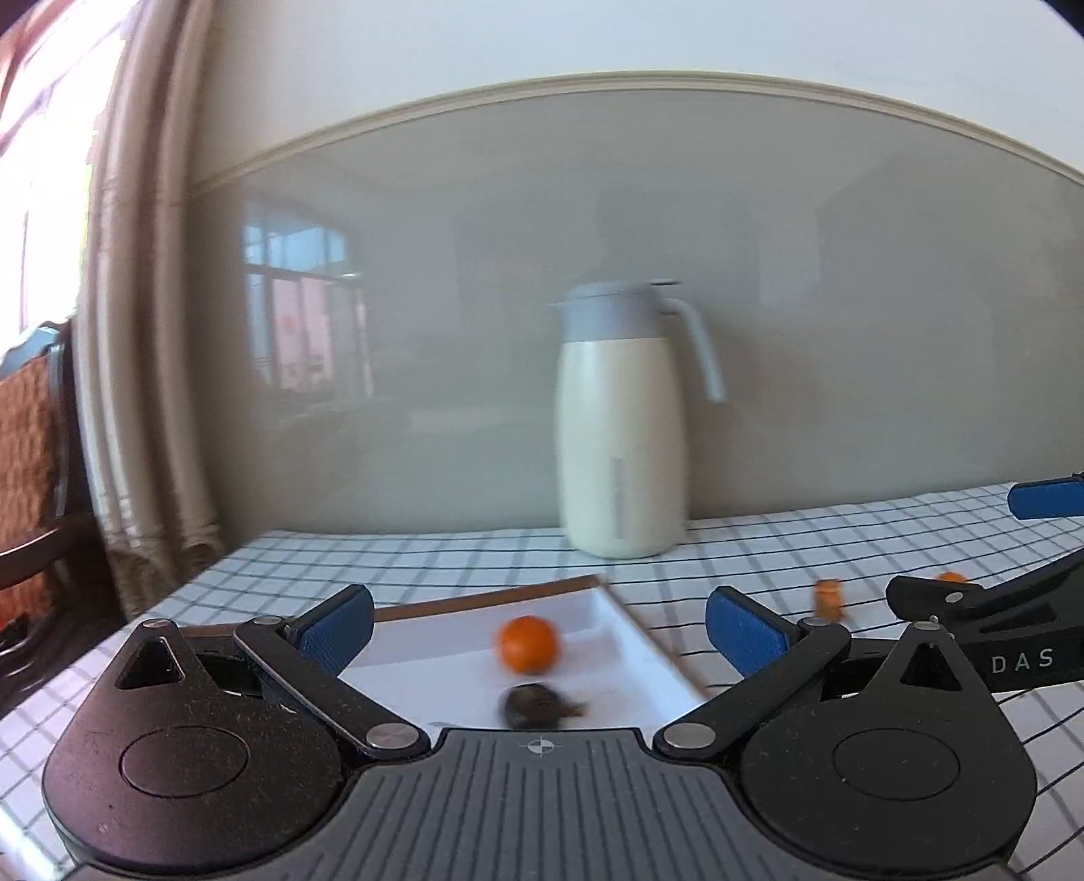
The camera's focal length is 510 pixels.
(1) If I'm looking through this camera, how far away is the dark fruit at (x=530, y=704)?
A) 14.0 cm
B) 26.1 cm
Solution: B) 26.1 cm
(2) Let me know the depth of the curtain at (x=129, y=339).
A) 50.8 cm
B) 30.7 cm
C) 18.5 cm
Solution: A) 50.8 cm
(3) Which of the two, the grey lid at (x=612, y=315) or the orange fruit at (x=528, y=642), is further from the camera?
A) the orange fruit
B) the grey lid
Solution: B) the grey lid
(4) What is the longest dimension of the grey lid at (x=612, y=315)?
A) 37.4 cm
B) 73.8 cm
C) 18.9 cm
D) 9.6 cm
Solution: D) 9.6 cm
